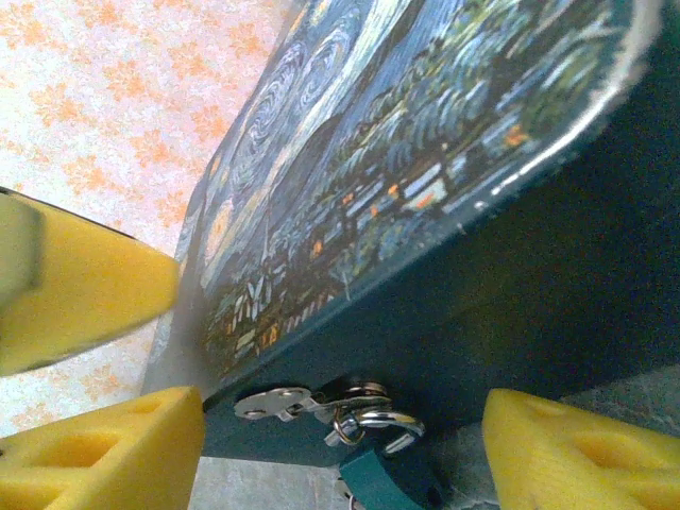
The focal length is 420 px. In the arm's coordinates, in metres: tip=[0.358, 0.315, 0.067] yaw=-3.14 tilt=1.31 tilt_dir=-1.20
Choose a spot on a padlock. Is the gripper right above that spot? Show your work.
Padlock: pixel (388, 481)
Spot straight below the gripper: (346, 407)
Offset right in the picture ≈ -0.019 m (measured parallel to the ground, though from here the point appears right of the landing spot)
Offset up in the picture ≈ -0.010 m
Picture right, in the arm's axes = (cos(yaw), sin(yaw)) = (cos(-3.14), sin(-3.14)) = (-1.000, -0.002)
Picture up, in the arm's axes = (-sin(yaw), cos(yaw)) = (0.002, -1.000)
Move = offset right × picture right + offset up × picture up = -0.019 × (-1.000, -0.002) + (-0.010) × (0.002, -1.000) = (0.019, 0.010) m
New position = tip + move = (0.358, 0.315) + (0.019, 0.010) = (0.377, 0.325) m
Distance to move = √(0.019² + 0.010²) = 0.021 m
Lined up (within 0.02 m)? 0.021 ≥ 0.02, so no
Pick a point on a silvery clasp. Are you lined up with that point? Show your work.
Silvery clasp: pixel (271, 404)
Spot straight below the gripper: (346, 407)
Offset right in the picture ≈ -0.005 m
Offset up in the picture ≈ -0.001 m
Picture right, in the arm's axes = (cos(yaw), sin(yaw)) = (cos(-3.14), sin(-3.14)) = (-1.000, -0.002)
Picture up, in the arm's axes = (-sin(yaw), cos(yaw)) = (0.002, -1.000)
Move = offset right × picture right + offset up × picture up = -0.005 × (-1.000, -0.002) + (-0.001) × (0.002, -1.000) = (0.005, 0.001) m
New position = tip + move = (0.358, 0.315) + (0.005, 0.001) = (0.363, 0.316) m
Distance to move = √(0.005² + 0.001²) = 0.005 m
Lined up (within 0.02 m)? 0.005 < 0.02, so yes
